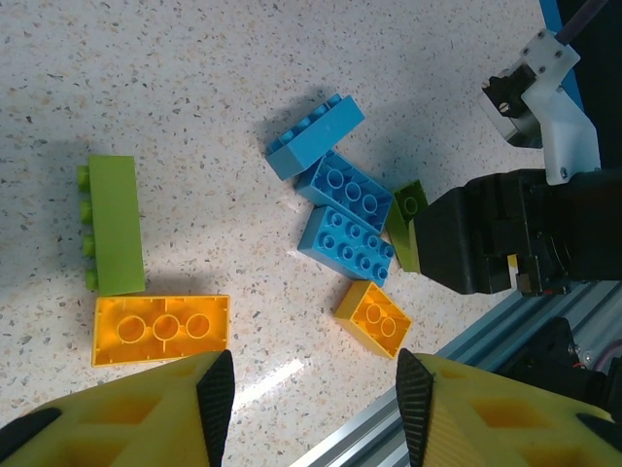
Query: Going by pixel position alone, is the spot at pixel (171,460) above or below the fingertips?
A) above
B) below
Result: B
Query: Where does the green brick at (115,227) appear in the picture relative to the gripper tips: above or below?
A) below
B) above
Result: B
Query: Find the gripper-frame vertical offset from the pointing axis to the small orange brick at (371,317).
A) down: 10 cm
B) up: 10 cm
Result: A
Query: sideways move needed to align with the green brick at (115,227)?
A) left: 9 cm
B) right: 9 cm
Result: A
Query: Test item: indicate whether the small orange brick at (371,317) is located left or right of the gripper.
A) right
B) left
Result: A
